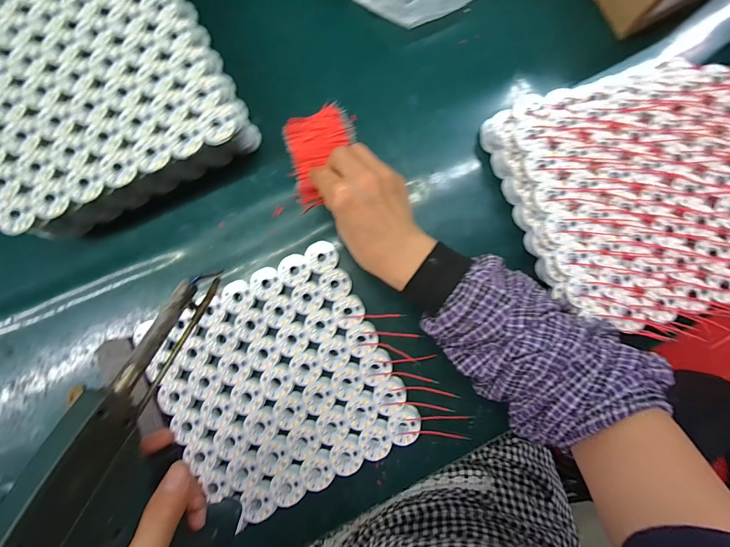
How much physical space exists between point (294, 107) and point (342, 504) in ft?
1.353

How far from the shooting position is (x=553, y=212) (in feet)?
1.104

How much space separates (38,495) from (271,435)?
18.4cm

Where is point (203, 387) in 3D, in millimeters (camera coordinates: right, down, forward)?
(-155, 110, 346)

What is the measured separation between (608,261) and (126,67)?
46.7 centimetres

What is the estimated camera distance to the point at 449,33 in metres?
0.398

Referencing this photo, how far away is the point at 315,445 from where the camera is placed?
0.343m

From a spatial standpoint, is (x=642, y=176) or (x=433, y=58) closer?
(x=642, y=176)

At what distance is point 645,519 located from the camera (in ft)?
0.742

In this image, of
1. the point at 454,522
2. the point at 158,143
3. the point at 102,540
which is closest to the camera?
the point at 102,540

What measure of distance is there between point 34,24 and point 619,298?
57.7 centimetres

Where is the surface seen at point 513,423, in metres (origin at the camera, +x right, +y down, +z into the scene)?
(0.131, 0.133, 0.318)

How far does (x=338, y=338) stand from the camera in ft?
1.176

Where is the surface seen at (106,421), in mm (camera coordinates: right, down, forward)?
(-146, 83, 203)

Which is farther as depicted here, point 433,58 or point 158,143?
point 433,58

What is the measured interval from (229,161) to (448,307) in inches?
10.60

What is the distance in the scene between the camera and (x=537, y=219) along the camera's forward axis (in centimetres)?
34.6

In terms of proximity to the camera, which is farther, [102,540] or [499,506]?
[499,506]

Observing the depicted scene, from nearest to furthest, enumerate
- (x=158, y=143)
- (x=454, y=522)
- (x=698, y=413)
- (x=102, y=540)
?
(x=102, y=540) < (x=158, y=143) < (x=454, y=522) < (x=698, y=413)

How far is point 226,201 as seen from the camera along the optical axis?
1.251 feet

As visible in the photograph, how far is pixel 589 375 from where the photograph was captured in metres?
0.274

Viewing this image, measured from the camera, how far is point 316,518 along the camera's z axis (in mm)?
346

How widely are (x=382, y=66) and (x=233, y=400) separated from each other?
0.384 metres
